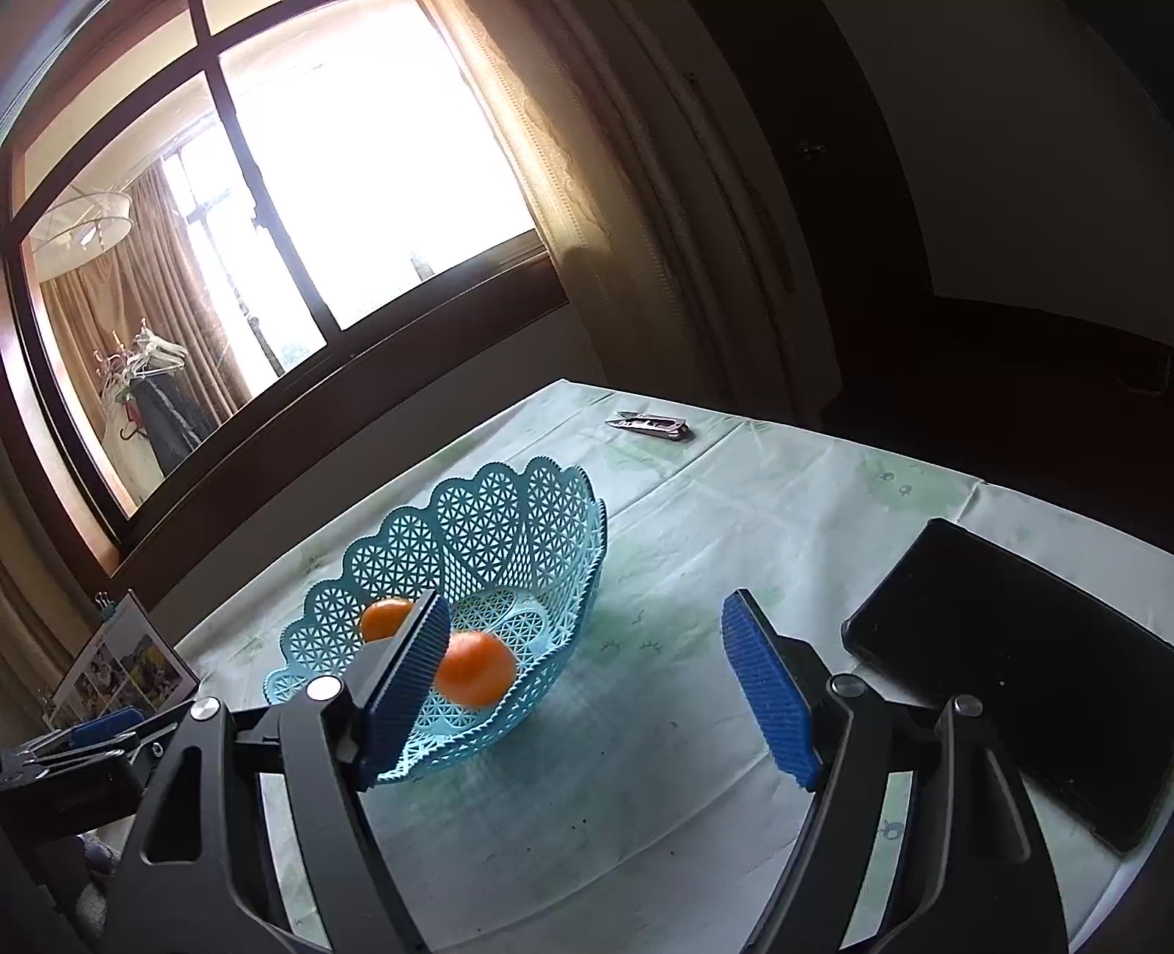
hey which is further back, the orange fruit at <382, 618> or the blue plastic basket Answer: the blue plastic basket
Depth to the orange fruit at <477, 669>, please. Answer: 179 millimeters
